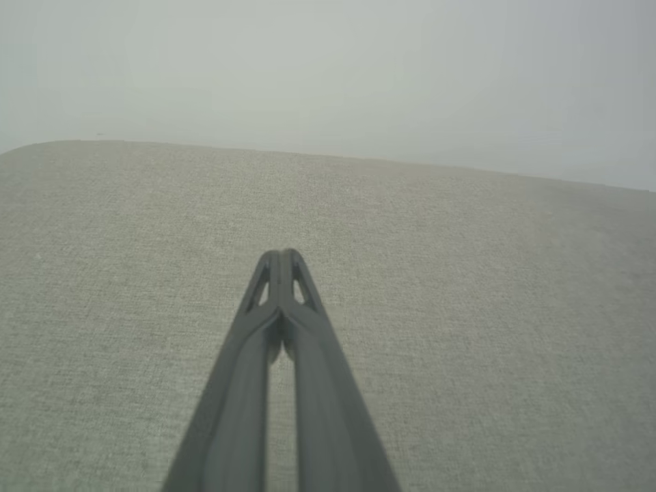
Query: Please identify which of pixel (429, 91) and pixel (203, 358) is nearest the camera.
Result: Pixel (203, 358)
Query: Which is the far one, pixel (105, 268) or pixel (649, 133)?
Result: Pixel (649, 133)
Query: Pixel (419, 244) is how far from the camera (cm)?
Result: 31 centimetres
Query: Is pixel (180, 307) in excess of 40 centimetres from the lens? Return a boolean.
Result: False
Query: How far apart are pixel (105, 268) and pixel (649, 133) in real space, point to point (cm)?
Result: 92 centimetres
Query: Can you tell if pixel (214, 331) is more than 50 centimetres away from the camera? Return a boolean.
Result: False
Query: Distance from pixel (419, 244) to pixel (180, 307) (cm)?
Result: 20 centimetres
